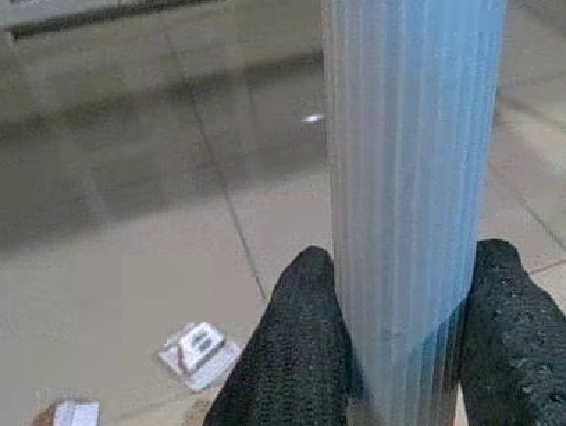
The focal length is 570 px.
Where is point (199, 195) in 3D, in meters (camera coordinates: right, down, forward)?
(-0.163, -0.033, 1.156)

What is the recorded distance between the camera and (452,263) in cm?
7.2

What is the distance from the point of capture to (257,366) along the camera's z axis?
67 millimetres

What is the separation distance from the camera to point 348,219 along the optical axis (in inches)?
2.87

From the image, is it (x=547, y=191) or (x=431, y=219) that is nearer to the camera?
(x=431, y=219)

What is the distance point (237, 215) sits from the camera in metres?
1.102

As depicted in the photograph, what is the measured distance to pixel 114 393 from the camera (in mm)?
863

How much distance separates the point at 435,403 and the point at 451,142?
0.044 metres

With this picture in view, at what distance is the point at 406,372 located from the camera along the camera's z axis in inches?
3.17

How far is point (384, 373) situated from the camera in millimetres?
81

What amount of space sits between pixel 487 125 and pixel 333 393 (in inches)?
1.46

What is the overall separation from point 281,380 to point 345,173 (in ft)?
0.086

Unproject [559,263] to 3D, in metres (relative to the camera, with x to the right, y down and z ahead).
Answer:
(0.486, 0.089, 0.935)

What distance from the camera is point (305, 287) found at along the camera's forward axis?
0.081 meters

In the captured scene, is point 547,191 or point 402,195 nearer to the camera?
point 402,195

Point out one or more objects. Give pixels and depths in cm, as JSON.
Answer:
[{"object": "ribbed pole", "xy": [419, 178], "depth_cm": 6.6}]
